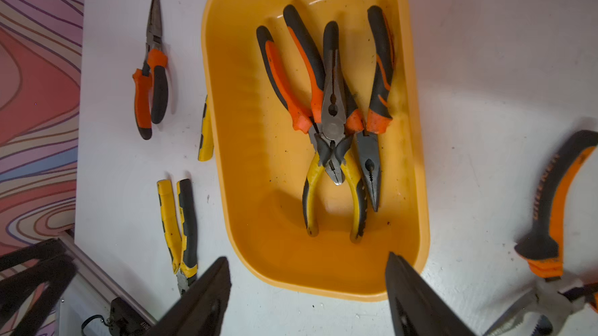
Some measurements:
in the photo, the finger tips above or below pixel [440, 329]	Above.
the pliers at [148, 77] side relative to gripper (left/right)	Left.
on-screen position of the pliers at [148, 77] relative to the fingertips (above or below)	Above.
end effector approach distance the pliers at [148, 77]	10.5 in.
